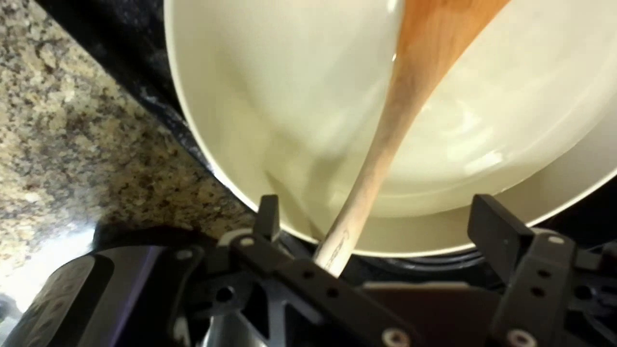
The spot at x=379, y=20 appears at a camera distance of 22.0 cm.
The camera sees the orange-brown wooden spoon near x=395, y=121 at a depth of 21.2 cm.
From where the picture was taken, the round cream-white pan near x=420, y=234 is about 27.8 cm away.
